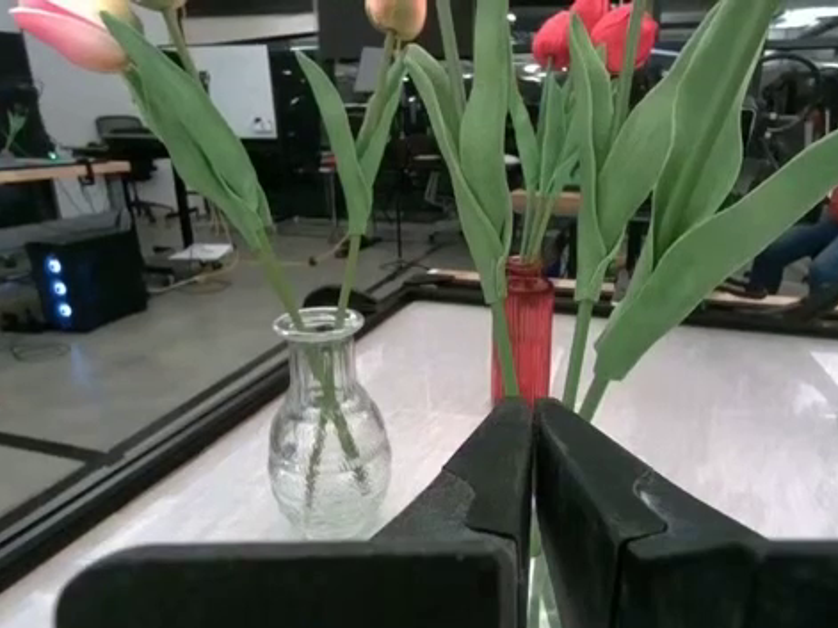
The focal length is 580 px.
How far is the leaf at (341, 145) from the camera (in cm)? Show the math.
True span ≈ 9.1 cm
Edges: (316, 63), (366, 227)
Span in pixels = √((366 - 316)² + (227 - 63)²) = 171 px
Depth = focal length × true span / span in pixels = 580 × 9.1 / 171 = 30.9 cm
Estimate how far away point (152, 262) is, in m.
3.922
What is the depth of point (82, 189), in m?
3.442
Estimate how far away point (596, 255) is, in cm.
19.1
